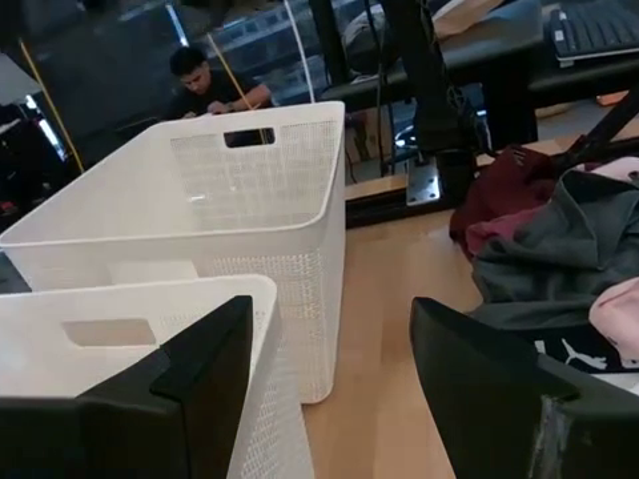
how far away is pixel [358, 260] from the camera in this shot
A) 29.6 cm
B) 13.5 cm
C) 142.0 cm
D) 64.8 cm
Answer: D
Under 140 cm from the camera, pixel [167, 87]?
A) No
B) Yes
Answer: A
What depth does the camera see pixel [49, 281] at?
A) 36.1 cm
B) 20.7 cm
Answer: A
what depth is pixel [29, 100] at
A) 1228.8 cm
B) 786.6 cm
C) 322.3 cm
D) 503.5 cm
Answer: C
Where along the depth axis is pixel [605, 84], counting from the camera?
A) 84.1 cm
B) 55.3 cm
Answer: A
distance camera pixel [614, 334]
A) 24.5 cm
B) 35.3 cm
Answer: B
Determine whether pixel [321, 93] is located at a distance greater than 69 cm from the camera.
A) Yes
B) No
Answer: A
